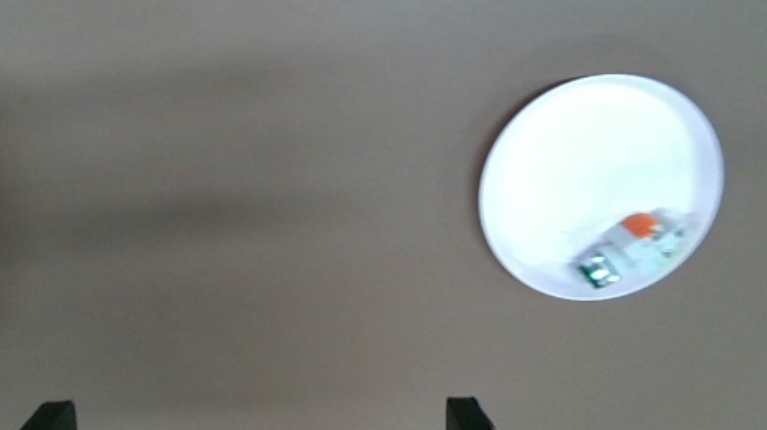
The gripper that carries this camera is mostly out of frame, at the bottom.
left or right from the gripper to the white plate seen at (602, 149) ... Right
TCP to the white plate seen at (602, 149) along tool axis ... 33 centimetres
